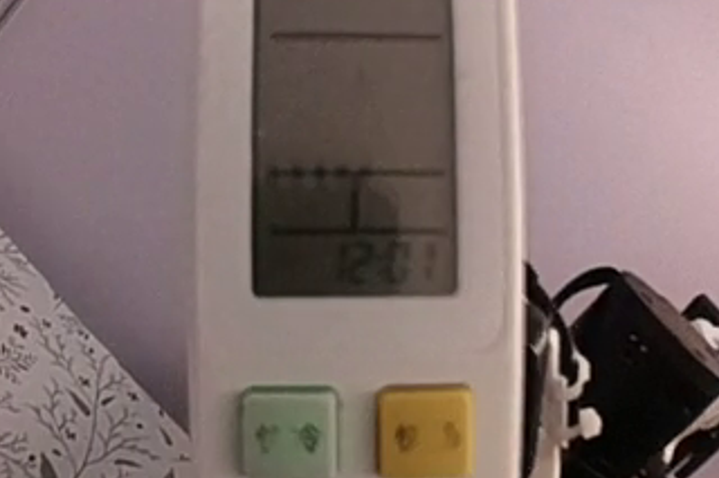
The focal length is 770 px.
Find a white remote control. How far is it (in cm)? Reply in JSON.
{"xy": [356, 348], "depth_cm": 7.7}
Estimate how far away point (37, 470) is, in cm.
55.4
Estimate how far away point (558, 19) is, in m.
0.744
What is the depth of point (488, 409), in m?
0.078
